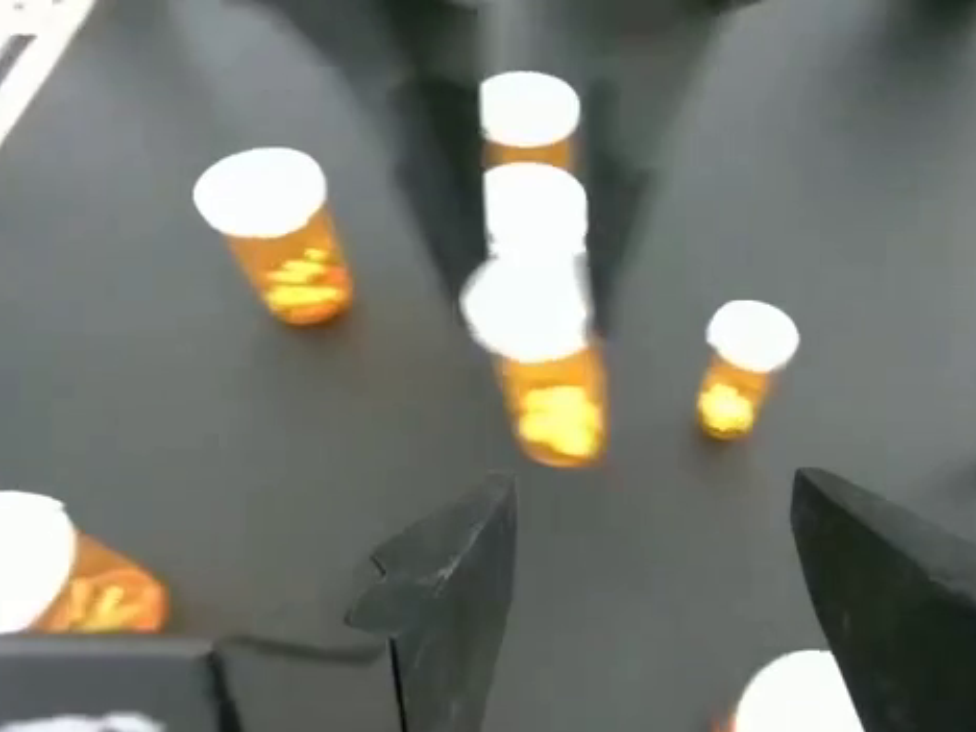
Input: What distance is the white cap at (259, 190) from the robot's fingertips?
Output: 231 mm
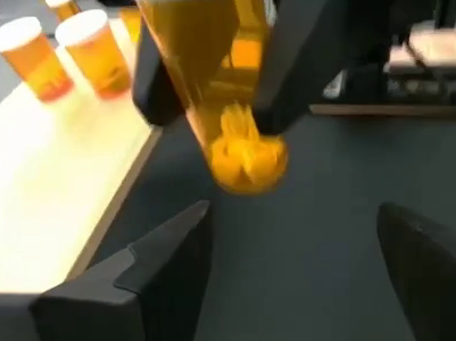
Input: What distance is the round white cap at (19, 31) from the robot's fingertips?
Output: 345 mm
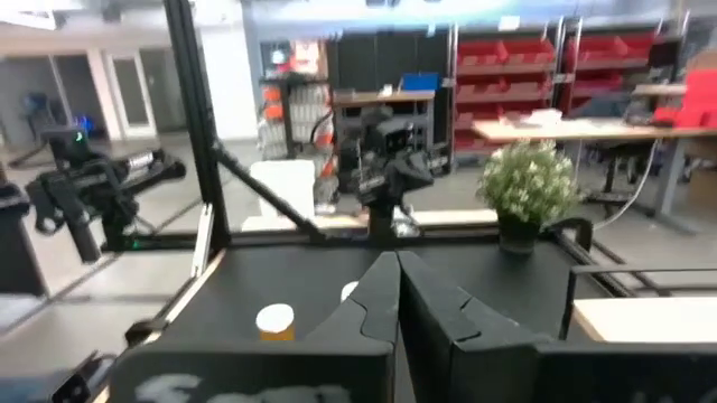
Input: What distance is the white cap at (275, 317) from the robot's fingertips?
Output: 391 mm
